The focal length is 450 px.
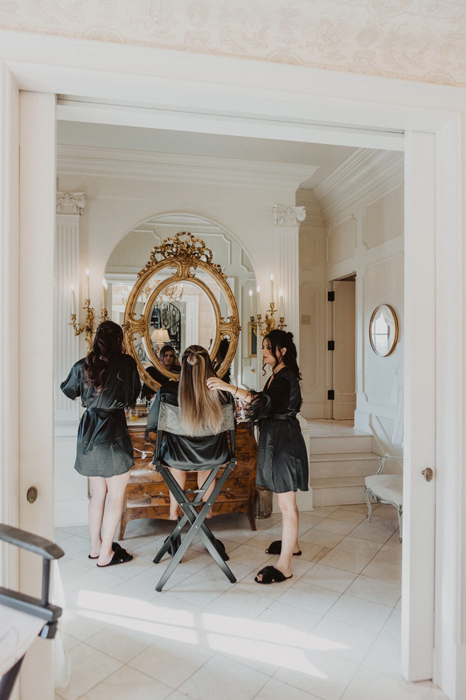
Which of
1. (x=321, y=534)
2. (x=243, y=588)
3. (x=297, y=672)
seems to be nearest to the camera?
(x=297, y=672)

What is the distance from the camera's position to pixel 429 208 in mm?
1885

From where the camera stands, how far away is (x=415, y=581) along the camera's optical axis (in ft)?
6.09

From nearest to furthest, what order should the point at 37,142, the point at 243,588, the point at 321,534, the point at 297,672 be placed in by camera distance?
1. the point at 37,142
2. the point at 297,672
3. the point at 243,588
4. the point at 321,534

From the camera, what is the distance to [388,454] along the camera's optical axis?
3.96 m

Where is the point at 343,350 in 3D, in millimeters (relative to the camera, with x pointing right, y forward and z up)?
(1438, 5801, -9)

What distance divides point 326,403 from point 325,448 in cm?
125

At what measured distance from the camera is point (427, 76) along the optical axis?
1.76 metres

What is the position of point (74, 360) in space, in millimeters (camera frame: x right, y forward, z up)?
(-1348, 3803, -89)

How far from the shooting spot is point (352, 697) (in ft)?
5.89

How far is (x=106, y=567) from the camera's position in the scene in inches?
117

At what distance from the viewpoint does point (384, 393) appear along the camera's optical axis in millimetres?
4535

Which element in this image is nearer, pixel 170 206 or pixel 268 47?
pixel 268 47

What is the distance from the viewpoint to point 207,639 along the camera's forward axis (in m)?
2.20

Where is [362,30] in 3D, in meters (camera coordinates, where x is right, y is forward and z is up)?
(0.49, 1.68, 1.20)

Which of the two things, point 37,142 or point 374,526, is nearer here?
point 37,142

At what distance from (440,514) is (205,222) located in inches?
123

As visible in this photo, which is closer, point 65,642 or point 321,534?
point 65,642

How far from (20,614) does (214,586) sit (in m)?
1.96

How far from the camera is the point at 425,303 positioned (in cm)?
187

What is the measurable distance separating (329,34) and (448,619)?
232 centimetres

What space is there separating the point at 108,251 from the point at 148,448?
68.1 inches

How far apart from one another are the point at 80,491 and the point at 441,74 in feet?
11.9
